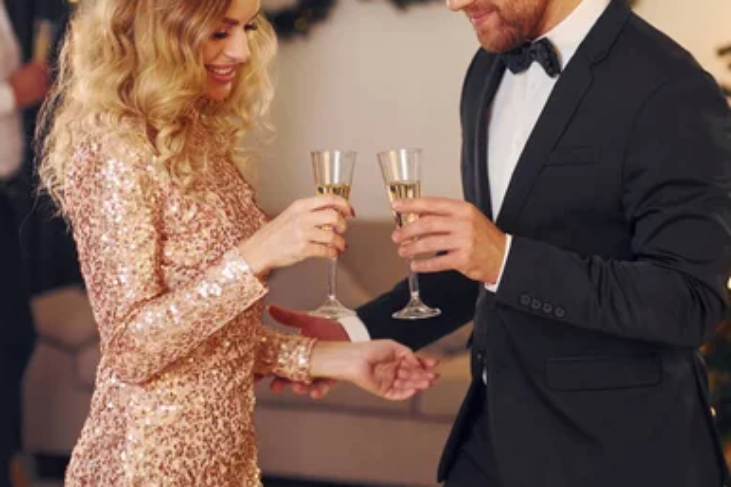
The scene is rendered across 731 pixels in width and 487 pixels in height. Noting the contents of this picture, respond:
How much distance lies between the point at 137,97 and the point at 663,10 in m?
3.74

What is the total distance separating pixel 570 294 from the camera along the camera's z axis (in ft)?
6.32

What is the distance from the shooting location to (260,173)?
19.7 ft

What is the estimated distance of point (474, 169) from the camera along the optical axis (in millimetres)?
2245

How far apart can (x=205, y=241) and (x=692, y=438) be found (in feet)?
2.63

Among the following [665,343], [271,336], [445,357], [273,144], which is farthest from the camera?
[273,144]

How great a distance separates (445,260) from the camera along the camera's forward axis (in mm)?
1901

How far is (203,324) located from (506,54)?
0.68m

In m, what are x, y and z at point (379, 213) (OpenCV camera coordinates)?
(0.06, -0.13, 5.80)

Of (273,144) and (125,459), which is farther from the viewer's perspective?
(273,144)

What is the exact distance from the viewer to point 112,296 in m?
2.01

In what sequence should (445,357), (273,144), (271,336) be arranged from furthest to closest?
1. (273,144)
2. (445,357)
3. (271,336)

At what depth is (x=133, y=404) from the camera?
81.6 inches

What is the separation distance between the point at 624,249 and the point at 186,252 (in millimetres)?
660

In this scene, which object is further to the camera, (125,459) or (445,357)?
(445,357)

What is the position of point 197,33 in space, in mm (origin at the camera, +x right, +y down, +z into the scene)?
(-258, -324, 2091)

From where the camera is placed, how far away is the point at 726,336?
13.9ft

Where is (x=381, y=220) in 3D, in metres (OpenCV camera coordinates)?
(0.07, -0.09, 5.56)

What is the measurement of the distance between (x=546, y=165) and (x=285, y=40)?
12.8 ft

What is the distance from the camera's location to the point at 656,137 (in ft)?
6.44

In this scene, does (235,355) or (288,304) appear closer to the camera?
(235,355)

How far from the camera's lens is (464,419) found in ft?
7.39

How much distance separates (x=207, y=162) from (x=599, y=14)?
0.67m
